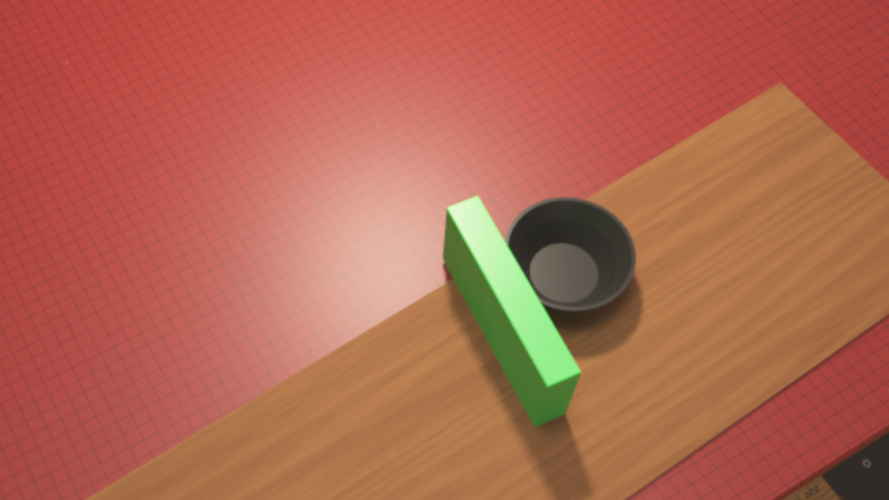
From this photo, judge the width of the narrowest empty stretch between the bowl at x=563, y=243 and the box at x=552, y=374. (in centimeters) 0.5
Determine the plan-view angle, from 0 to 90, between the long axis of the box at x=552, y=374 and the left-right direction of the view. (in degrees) 64
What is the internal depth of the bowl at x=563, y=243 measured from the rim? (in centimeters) 3.0
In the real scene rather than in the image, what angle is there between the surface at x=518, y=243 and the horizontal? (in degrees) 57
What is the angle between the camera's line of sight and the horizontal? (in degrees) 59
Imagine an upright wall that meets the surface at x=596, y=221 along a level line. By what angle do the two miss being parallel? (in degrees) 33
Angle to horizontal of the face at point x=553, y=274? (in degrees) 0
